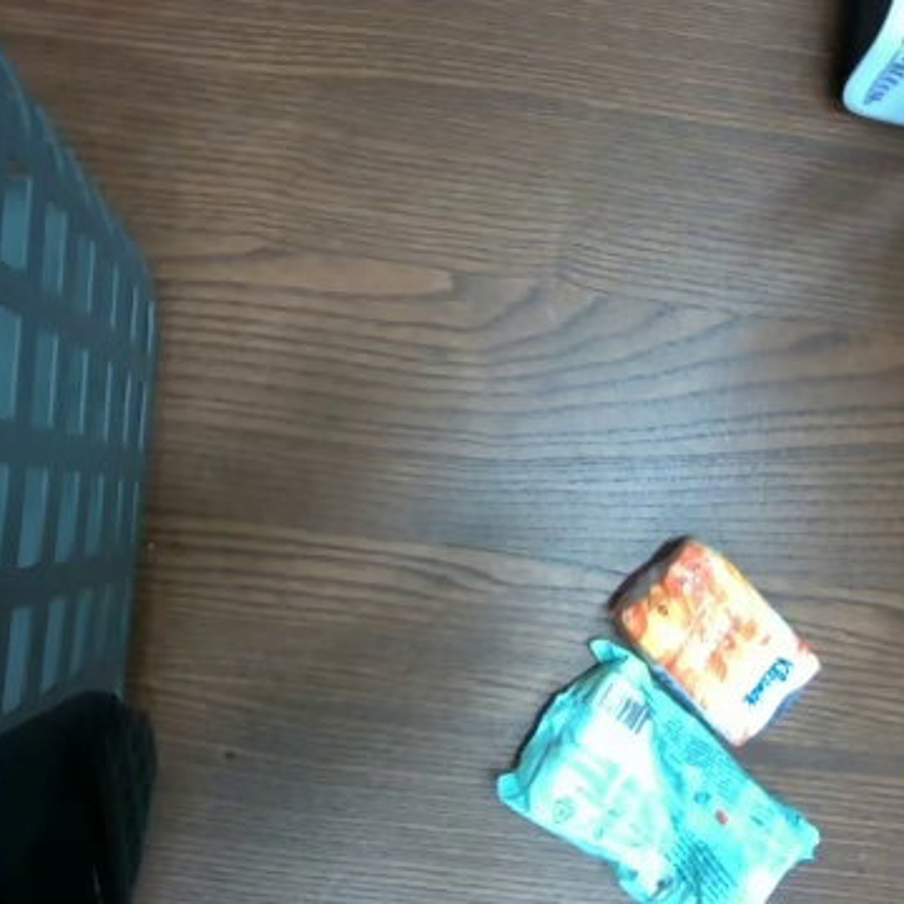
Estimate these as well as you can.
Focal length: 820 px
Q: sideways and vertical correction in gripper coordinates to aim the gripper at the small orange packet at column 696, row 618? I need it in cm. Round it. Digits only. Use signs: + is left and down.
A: [-7, 14]
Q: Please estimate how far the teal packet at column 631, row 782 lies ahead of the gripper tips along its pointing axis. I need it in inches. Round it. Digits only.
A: 7
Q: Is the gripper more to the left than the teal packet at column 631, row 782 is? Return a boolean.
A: true
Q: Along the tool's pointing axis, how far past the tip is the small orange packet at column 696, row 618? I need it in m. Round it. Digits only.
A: 0.20
